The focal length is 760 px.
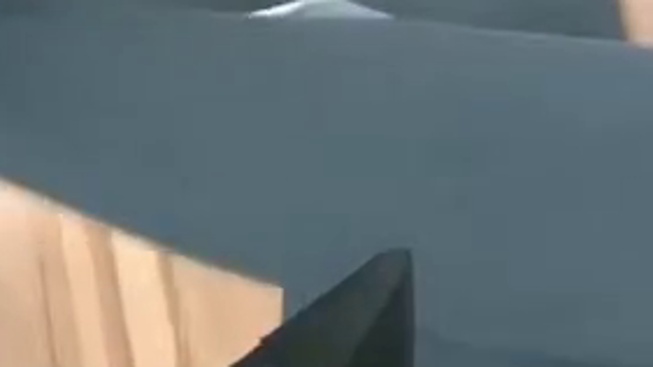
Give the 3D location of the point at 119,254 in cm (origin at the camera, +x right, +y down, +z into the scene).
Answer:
(-13.5, 4.7, 54.5)

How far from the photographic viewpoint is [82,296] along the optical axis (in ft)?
1.836

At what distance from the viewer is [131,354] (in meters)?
0.530

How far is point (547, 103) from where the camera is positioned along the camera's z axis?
0.335 metres

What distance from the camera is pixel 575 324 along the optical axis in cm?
34.3

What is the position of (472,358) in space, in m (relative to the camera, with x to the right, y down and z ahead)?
(0.074, 0.088, 0.375)

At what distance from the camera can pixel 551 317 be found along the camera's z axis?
347 mm

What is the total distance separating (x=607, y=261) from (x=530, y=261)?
0.036 metres

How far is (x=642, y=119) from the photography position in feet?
1.054

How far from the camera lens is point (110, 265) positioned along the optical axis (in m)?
0.548

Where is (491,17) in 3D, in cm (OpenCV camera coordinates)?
(8.8, -8.9, 39.1)

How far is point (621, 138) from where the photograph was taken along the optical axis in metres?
0.325

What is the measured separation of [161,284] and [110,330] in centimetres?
5.3

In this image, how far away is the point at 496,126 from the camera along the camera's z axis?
342 millimetres
